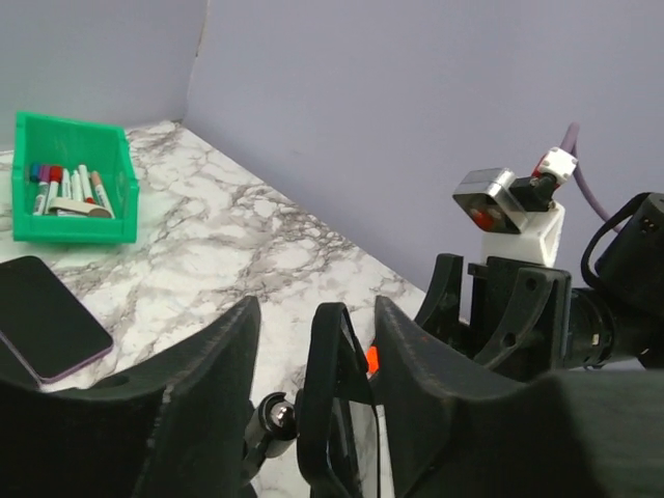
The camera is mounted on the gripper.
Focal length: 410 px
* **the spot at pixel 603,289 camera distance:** 28 centimetres
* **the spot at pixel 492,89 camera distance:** 59 centimetres
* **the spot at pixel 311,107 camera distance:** 72 centimetres
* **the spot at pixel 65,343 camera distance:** 38 centimetres
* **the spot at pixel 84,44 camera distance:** 56 centimetres
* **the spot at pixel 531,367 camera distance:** 23 centimetres
